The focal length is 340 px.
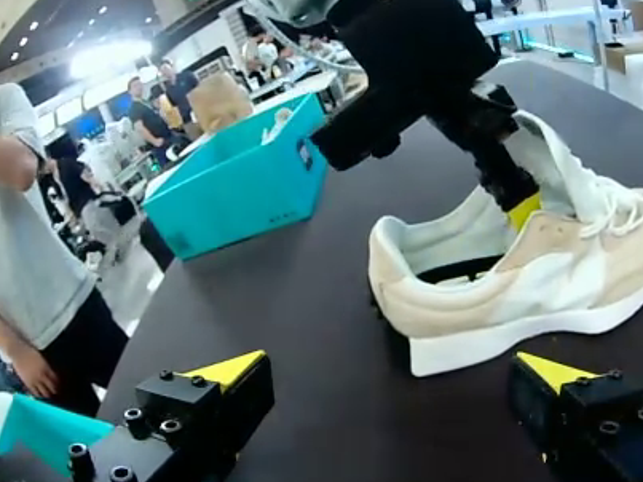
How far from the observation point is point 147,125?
3.48 m

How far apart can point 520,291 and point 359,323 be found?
0.17m

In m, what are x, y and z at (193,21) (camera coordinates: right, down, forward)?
(-2.901, -4.384, 5.568)

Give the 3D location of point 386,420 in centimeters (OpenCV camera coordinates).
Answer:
(4.5, 14.0, 23.3)

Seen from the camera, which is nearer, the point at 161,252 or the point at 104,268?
the point at 161,252

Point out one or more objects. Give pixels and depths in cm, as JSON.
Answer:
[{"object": "shoe", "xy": [541, 278], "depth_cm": 17.8}]

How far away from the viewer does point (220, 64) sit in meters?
4.75

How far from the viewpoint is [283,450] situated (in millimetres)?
247

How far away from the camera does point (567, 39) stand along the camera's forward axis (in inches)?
110.36

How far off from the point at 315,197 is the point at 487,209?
0.38 metres

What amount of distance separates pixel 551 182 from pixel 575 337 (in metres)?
0.13

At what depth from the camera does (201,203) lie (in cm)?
54.8

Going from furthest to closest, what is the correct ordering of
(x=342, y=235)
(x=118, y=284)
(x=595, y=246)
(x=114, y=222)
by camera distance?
(x=114, y=222) > (x=118, y=284) > (x=342, y=235) > (x=595, y=246)

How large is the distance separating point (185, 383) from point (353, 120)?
0.463 feet

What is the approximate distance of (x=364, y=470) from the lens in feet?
0.68

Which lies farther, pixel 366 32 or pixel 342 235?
pixel 342 235

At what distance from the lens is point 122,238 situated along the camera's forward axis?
15.159 feet

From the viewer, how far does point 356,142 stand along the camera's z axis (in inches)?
6.73
